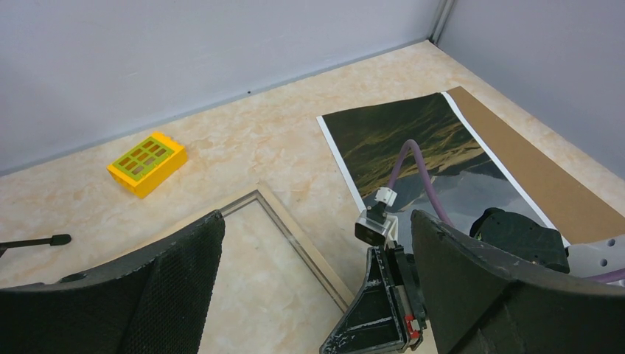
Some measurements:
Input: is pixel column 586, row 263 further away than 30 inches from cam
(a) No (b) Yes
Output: a
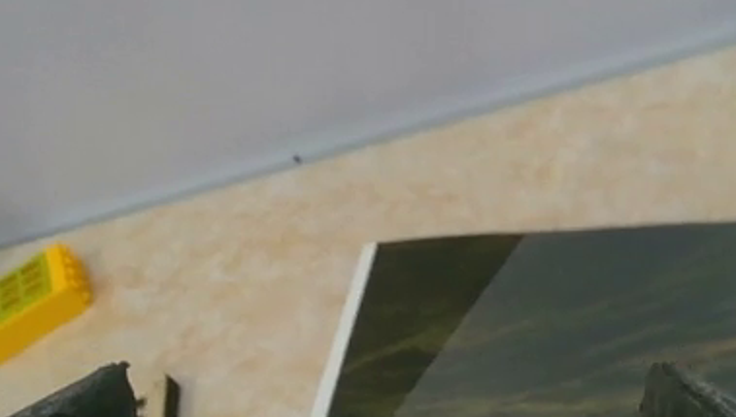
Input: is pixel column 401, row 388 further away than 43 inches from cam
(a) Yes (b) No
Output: b
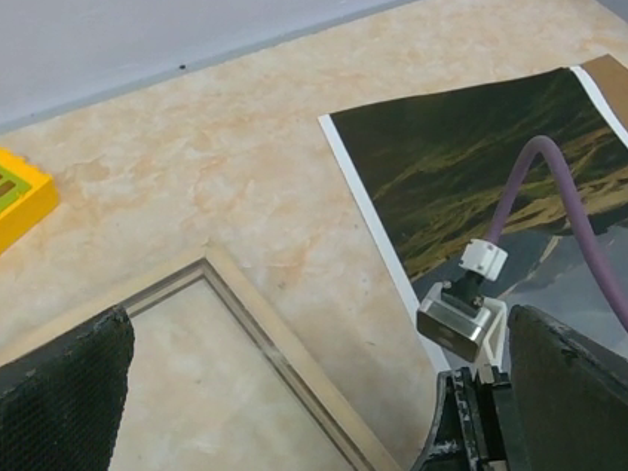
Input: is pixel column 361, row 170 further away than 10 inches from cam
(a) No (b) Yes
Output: b
